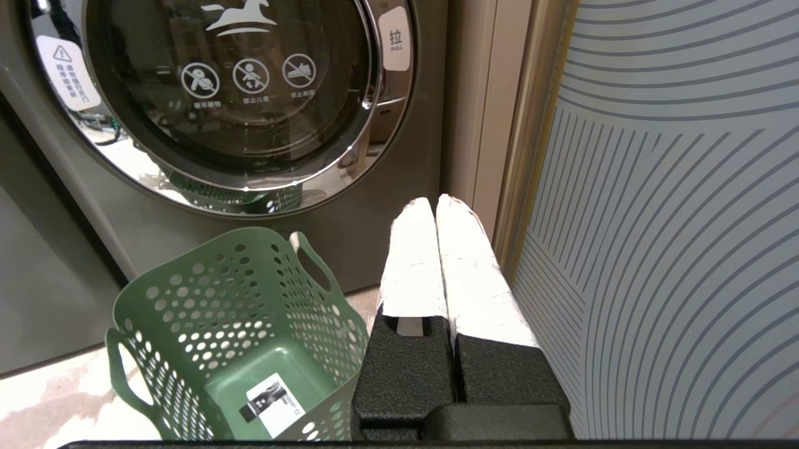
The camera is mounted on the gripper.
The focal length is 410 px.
Q1. Looking at the label seen at (59, 52), how wide is it? Roughly is fine. Don't use digits.
A1. Two inches

Q2. farther from camera: the label seen at (59, 52) or the laundry basket seen at (245, 338)?
A2. The laundry basket

